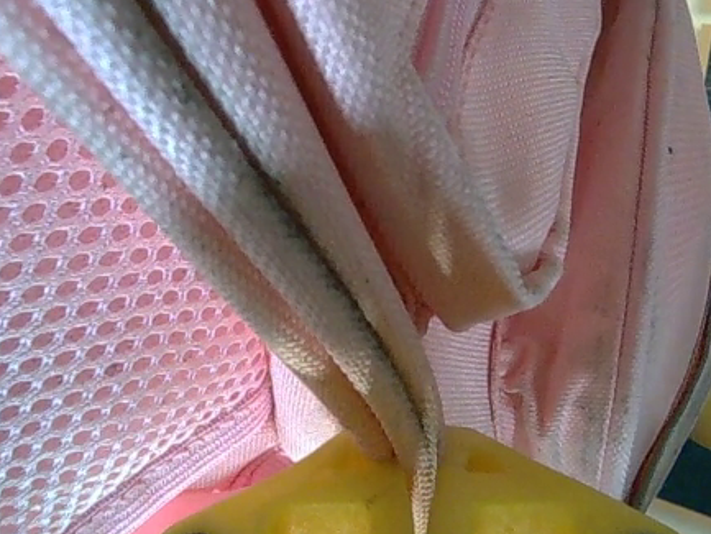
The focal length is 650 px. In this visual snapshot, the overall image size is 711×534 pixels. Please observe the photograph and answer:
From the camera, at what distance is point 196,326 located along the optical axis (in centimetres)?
11.7

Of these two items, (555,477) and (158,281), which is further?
(158,281)

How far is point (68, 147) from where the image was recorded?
0.094m

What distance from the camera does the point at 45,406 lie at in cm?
10.8

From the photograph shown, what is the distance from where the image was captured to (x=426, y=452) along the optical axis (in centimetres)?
8.1

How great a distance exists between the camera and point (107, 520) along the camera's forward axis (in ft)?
0.397

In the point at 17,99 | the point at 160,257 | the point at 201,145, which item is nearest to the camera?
the point at 201,145

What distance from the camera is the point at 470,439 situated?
87mm

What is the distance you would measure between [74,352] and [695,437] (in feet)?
2.516

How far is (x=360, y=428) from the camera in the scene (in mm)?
82

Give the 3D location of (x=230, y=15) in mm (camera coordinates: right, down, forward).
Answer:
(-12, -23, 60)

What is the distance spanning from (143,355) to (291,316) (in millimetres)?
49

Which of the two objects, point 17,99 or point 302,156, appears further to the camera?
point 17,99

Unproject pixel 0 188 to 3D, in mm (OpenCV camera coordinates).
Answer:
(-49, -11, 92)

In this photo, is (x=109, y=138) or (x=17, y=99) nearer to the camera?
(x=109, y=138)

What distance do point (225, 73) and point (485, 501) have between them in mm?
53

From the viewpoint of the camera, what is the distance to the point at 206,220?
0.230ft

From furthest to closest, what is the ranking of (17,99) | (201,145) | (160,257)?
(160,257)
(17,99)
(201,145)

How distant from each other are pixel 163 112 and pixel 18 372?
63 mm

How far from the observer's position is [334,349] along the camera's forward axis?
7.5 cm

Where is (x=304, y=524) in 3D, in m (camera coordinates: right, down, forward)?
(-0.006, 0.029, 0.075)

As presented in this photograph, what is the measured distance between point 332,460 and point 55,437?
5.5 centimetres

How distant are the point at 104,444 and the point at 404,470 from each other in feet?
0.204
